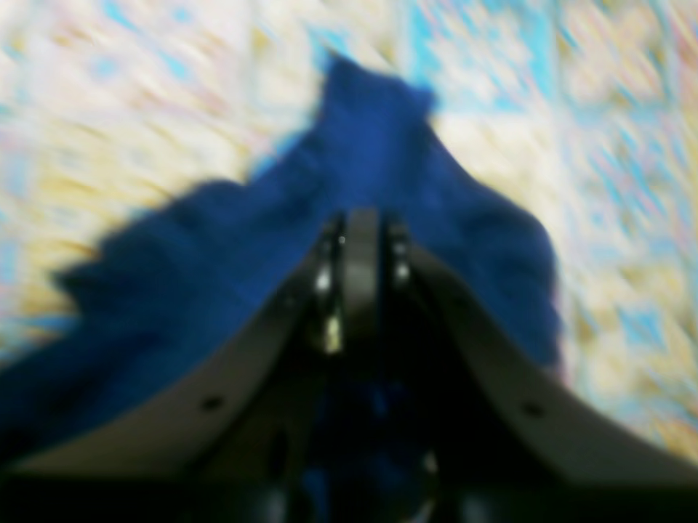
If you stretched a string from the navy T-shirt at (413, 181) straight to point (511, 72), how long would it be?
Roughly 100 mm in a straight line.
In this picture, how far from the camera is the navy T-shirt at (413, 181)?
Around 197 mm.
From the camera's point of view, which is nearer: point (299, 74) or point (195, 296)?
Going with point (195, 296).
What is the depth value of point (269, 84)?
Roughly 209 mm from the viewpoint.
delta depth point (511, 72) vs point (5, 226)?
My estimate is 45 mm.
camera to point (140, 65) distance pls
200 mm or so.
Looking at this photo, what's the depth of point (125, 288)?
About 175 mm.
